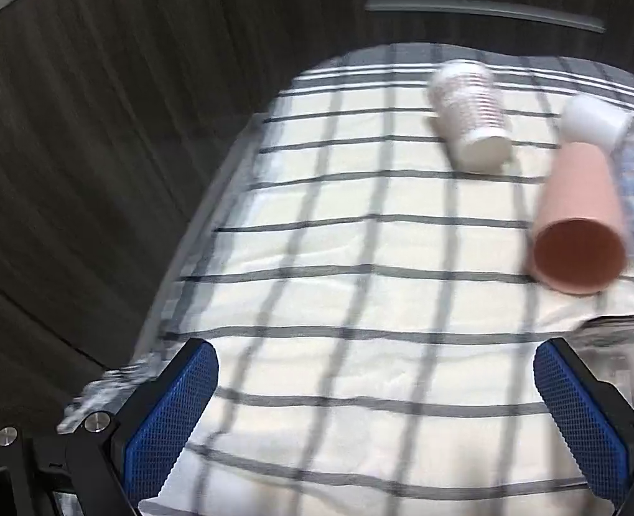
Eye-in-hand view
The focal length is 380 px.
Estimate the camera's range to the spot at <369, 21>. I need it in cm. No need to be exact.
80 cm

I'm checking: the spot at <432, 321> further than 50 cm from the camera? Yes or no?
no

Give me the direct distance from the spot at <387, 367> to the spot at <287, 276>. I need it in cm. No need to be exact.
10 cm

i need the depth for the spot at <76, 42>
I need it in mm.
470 mm

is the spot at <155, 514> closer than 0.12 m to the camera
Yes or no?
no

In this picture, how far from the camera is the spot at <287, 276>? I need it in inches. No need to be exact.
11 in

